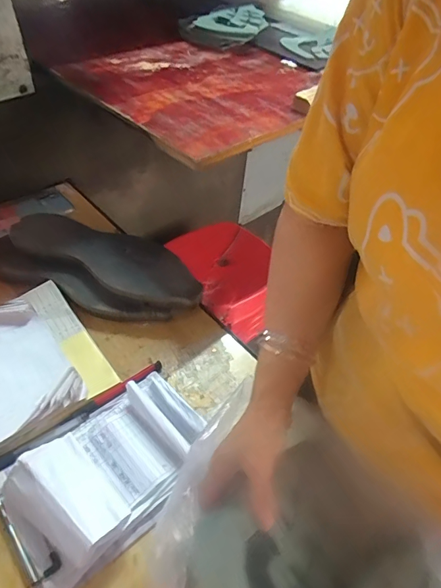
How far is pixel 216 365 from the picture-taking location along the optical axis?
0.553 metres

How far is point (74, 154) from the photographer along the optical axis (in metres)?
0.835

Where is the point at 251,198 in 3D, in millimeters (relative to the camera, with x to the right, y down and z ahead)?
(106, -324, 1391)

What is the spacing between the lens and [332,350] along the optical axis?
39.4cm

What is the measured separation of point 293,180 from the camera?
359 mm

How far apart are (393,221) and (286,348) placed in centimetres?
19.1

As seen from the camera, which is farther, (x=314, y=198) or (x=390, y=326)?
(x=314, y=198)

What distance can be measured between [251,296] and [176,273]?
1.263 ft

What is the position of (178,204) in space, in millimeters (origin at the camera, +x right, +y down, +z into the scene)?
(-120, -255, 1165)

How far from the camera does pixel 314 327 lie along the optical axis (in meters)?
0.397

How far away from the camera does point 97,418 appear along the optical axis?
47.7 centimetres

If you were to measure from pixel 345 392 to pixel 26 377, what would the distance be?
0.374m

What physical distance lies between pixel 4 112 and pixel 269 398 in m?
0.644

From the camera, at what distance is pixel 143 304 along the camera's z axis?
1.856 feet

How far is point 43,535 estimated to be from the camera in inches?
14.99

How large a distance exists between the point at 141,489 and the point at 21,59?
654mm

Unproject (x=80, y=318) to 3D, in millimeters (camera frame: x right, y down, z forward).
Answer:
(-199, 34, 585)

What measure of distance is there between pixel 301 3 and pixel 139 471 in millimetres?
1016

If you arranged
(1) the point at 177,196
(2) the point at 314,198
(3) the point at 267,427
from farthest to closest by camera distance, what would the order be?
(1) the point at 177,196 → (3) the point at 267,427 → (2) the point at 314,198

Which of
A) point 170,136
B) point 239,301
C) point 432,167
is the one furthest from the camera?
point 239,301

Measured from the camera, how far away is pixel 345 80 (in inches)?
10.99

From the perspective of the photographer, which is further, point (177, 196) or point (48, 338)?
point (177, 196)

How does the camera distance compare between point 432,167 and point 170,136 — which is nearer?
point 432,167
